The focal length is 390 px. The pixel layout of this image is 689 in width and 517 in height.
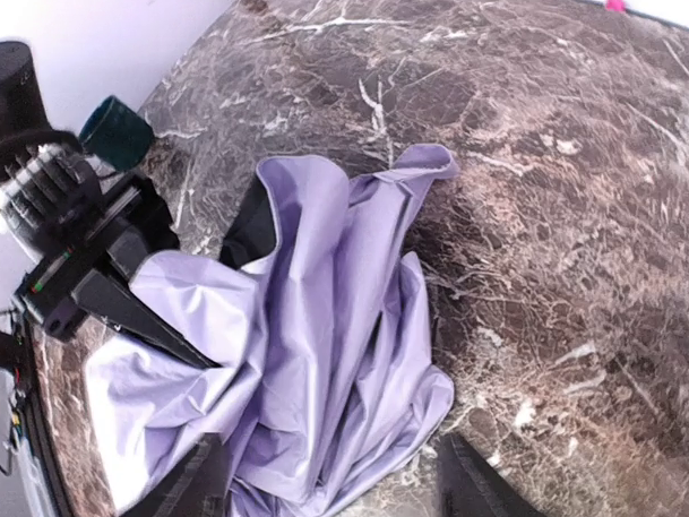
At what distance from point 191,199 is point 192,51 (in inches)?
15.10

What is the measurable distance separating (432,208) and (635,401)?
0.547 ft

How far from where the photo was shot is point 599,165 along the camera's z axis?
201 millimetres

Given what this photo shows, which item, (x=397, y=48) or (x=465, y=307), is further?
(x=397, y=48)

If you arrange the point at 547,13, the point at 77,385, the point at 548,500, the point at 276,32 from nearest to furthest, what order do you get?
the point at 548,500 < the point at 547,13 < the point at 77,385 < the point at 276,32

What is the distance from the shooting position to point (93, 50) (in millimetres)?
522

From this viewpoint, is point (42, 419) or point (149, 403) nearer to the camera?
point (149, 403)

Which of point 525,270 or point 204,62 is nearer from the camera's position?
point 525,270

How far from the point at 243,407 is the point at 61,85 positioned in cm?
68.2

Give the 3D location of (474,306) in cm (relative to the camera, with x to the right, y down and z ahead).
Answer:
(7.3, 2.7, 20.8)

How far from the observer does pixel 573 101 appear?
22.4 cm

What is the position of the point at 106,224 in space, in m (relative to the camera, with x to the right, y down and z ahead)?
(-0.119, -0.017, 0.168)

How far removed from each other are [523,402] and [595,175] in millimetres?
140

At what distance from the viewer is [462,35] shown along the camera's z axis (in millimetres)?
295

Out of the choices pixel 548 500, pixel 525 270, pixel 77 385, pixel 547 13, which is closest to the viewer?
pixel 548 500

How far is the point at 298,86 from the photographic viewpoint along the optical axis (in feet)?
1.214

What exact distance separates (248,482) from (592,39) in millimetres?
389

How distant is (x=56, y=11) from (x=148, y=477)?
72.2 centimetres

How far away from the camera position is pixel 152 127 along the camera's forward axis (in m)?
0.514

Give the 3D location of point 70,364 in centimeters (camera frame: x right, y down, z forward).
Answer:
(-33.5, 13.2, 38.1)

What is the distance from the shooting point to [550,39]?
0.252 metres

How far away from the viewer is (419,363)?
187 millimetres

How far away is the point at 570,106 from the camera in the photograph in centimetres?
22.4
